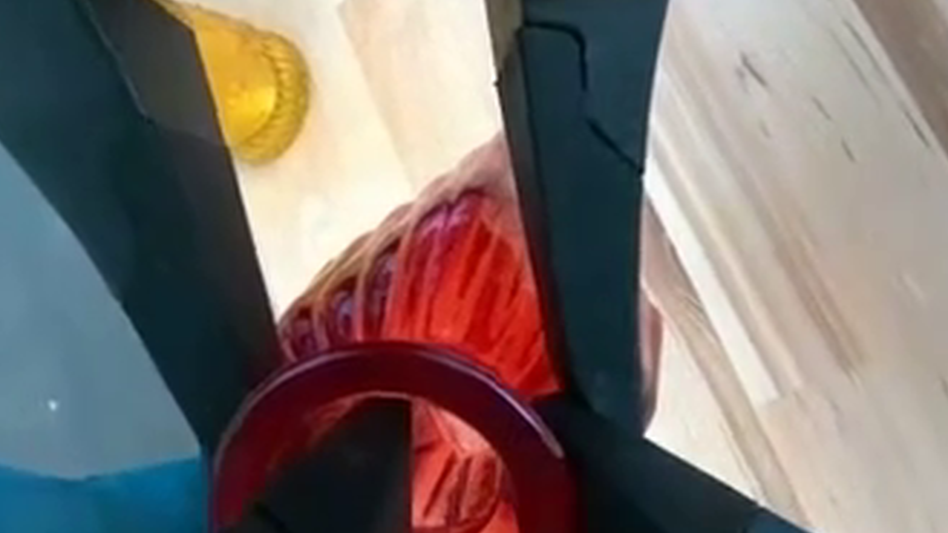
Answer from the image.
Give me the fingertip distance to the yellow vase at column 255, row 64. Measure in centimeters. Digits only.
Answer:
32.9
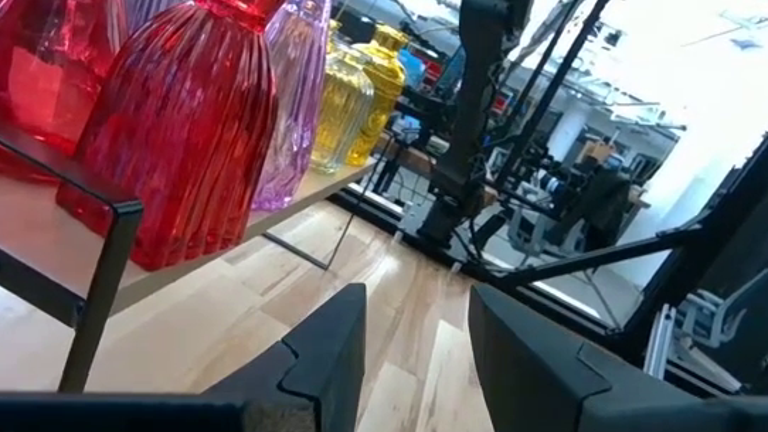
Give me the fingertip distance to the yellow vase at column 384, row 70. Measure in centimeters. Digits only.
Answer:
32.4
